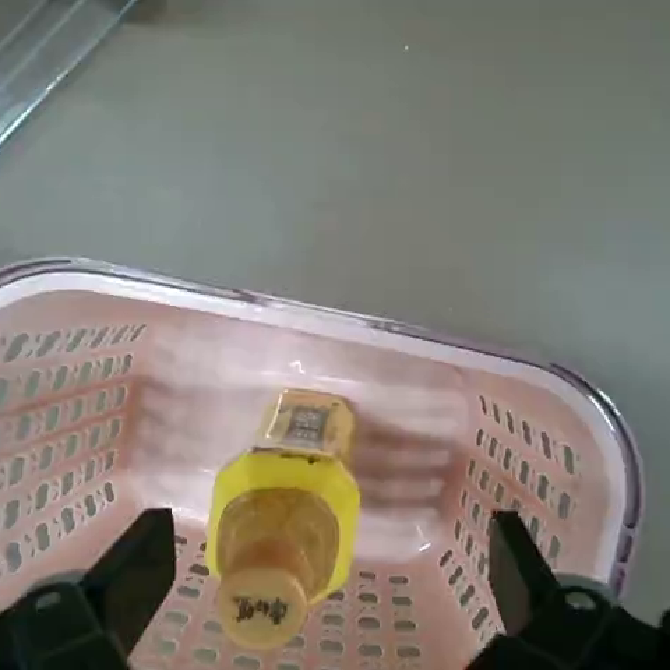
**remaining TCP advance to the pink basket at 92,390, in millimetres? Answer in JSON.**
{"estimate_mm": 163}

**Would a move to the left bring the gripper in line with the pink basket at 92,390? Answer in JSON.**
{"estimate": true}

